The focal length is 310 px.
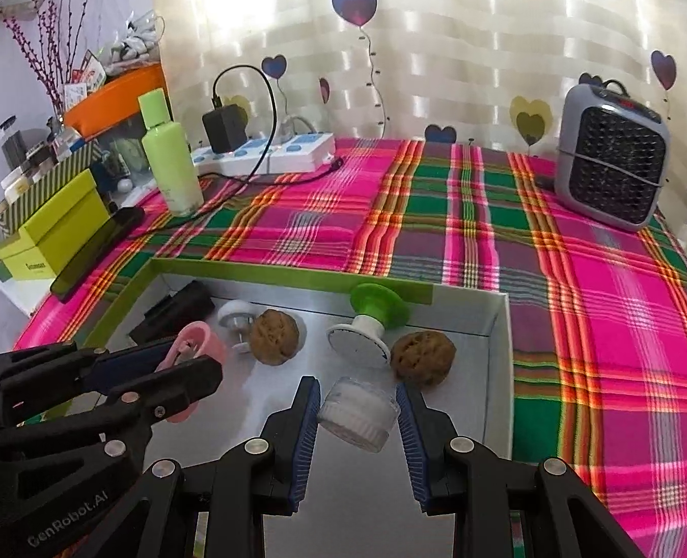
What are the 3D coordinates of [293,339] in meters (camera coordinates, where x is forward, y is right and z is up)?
(0.158, -0.026, -0.031)

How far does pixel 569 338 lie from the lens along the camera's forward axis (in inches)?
5.89

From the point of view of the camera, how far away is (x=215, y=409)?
0.15 meters

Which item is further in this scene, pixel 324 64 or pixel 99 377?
pixel 324 64

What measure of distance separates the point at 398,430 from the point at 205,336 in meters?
0.10

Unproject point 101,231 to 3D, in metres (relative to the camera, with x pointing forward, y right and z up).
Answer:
(0.330, -0.329, 0.073)

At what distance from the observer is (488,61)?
1.045ft

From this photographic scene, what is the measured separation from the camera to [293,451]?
7.3 centimetres

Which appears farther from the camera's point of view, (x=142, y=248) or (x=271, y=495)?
(x=142, y=248)

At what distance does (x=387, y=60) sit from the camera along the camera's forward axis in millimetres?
354

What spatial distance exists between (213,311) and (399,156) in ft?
0.93

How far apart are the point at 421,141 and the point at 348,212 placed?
0.21 meters

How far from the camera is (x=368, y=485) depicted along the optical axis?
0.11m

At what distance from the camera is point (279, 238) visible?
0.841ft

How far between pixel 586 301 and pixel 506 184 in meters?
0.17

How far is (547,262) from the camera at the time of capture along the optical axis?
0.653 feet

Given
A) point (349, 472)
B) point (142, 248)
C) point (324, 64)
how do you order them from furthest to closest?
point (324, 64)
point (142, 248)
point (349, 472)
